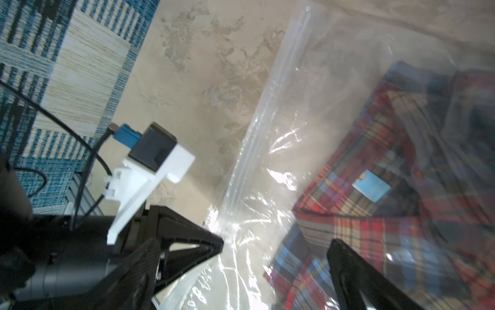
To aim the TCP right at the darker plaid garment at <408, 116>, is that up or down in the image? up
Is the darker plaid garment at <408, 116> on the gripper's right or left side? right
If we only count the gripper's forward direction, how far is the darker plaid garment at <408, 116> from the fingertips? approximately 12.2 cm
